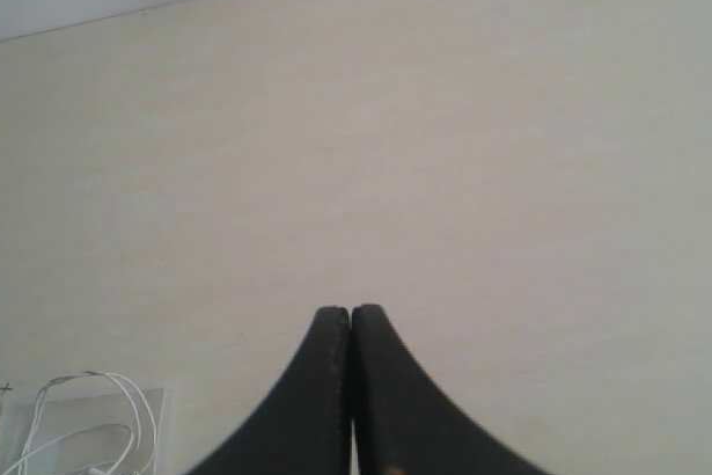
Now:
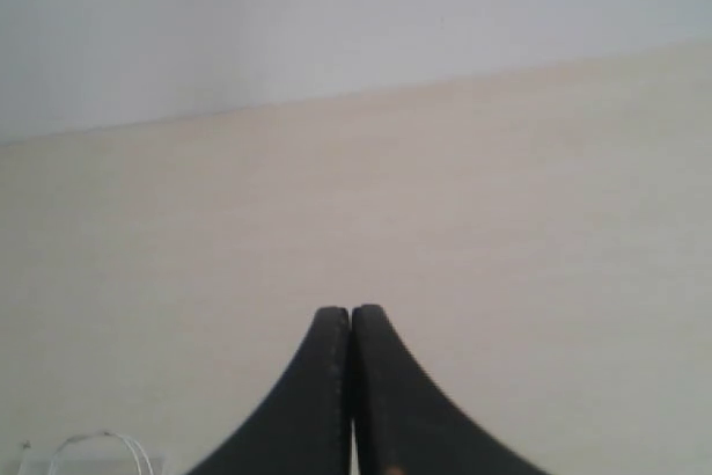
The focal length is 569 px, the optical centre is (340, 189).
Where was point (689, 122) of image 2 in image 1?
out of view
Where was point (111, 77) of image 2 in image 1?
out of view
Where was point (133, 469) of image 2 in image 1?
[127, 404]
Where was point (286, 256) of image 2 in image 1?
[272, 162]
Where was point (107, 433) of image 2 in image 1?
[93, 369]
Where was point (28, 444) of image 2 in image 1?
[8, 386]
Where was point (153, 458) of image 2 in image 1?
[147, 390]
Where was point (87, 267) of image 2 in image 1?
[49, 189]
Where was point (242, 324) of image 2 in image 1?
[230, 241]
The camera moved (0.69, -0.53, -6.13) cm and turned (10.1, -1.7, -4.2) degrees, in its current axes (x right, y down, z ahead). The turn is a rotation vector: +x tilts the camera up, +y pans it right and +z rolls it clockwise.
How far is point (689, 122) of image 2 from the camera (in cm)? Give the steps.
Match in image 1: out of view, so can't triangulate
Estimated depth ≈ 57.5 cm
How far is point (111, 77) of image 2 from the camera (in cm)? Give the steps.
Match in image 1: out of view, so can't triangulate
Estimated depth ≈ 67.9 cm
